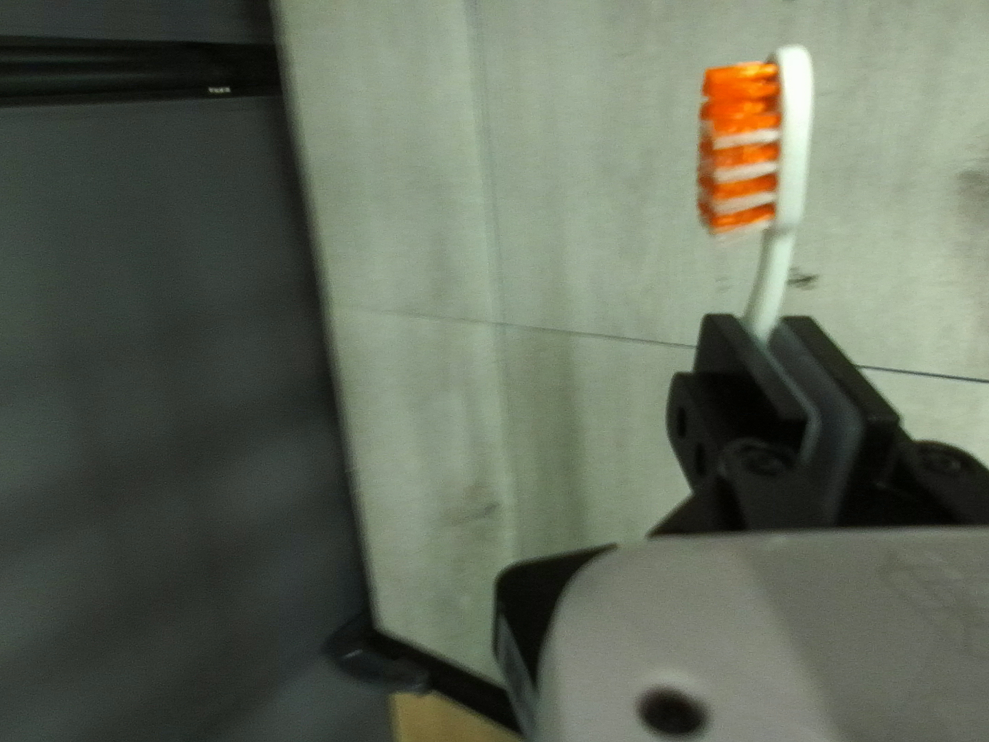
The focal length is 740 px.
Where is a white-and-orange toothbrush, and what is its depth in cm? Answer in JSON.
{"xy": [756, 114], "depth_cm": 12.0}
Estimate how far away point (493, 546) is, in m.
0.53
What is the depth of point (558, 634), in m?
0.08
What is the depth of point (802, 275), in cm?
34.9
